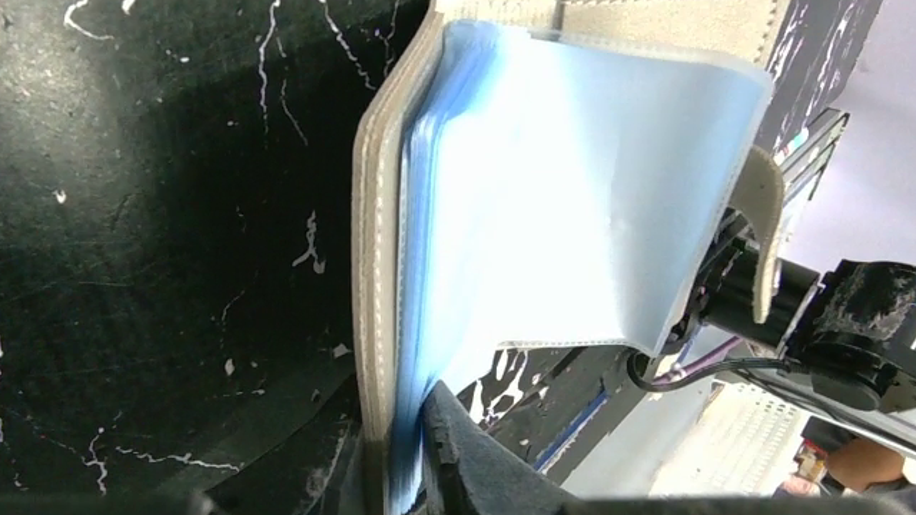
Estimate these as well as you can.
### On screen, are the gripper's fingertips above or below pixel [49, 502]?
Above.

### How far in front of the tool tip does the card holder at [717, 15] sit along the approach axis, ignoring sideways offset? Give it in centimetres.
6.1 cm.

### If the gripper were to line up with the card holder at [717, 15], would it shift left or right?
Right.

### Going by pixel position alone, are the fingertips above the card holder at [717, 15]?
No.

